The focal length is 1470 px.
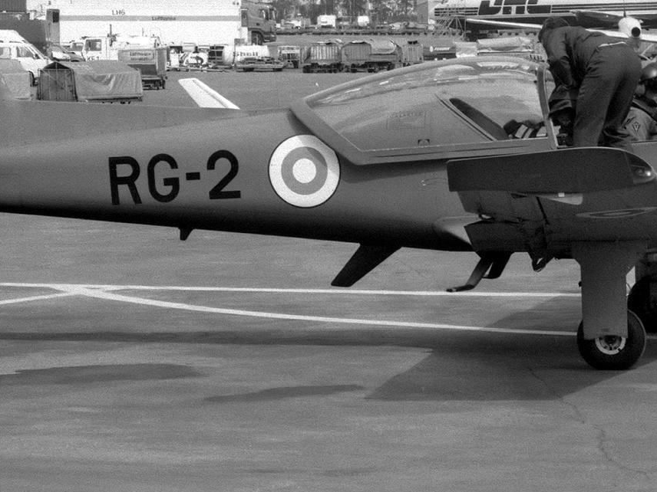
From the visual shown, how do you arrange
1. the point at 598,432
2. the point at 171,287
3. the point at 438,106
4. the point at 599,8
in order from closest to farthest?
the point at 598,432 < the point at 438,106 < the point at 171,287 < the point at 599,8

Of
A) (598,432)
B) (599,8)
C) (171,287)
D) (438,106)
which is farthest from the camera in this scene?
(599,8)

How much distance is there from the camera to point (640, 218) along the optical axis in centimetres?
1016

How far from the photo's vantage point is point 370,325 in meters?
12.6

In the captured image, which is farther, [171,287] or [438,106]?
[171,287]

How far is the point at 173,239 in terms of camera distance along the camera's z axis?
1835 cm

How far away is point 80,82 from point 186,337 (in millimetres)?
33780

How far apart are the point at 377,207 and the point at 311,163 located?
0.62 m

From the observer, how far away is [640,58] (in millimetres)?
10159

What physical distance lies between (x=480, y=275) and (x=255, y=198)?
6.44 feet

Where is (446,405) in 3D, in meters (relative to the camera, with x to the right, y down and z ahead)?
(0.76, 1.04, 9.56)

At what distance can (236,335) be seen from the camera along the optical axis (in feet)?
40.5

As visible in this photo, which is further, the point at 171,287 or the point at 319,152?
the point at 171,287

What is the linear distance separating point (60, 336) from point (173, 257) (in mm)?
4750

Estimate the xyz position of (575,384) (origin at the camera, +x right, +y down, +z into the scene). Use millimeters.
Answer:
(1704, 959, 10117)

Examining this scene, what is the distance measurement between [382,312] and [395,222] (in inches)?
82.2

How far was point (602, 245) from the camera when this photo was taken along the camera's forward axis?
33.9ft

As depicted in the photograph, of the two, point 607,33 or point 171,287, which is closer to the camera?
point 607,33

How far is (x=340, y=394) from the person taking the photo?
10020mm

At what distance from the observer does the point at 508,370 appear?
10.6 metres

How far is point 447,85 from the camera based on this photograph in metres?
11.1

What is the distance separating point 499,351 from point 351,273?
1.34 m

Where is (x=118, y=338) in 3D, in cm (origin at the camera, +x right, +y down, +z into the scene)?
(-171, 75, 1232)
